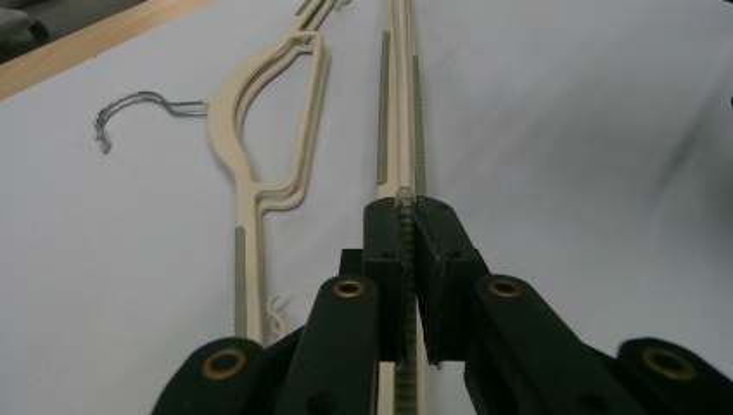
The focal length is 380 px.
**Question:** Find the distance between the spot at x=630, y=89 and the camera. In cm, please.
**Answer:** From the viewpoint of this photo, the spot at x=630, y=89 is 26.2 centimetres away.

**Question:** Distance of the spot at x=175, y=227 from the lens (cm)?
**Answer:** The estimated depth of the spot at x=175, y=227 from the camera is 21.0 centimetres.

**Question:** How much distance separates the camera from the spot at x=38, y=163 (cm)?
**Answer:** Looking through the camera, the spot at x=38, y=163 is about 24.1 centimetres away.

